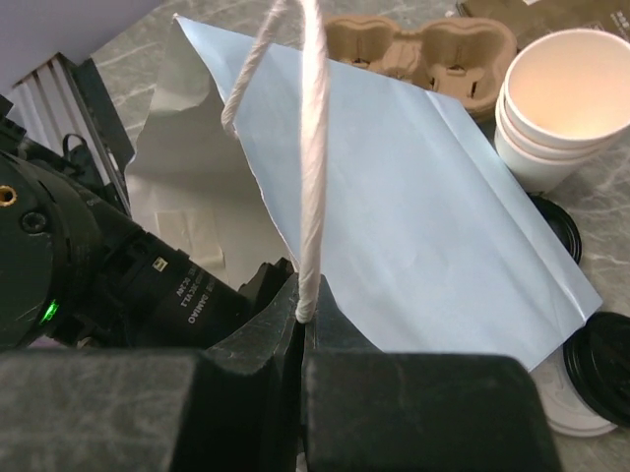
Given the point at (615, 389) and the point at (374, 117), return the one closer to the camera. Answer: the point at (374, 117)
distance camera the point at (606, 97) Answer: 25.7 cm
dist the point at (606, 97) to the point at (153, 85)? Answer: 54.2 cm
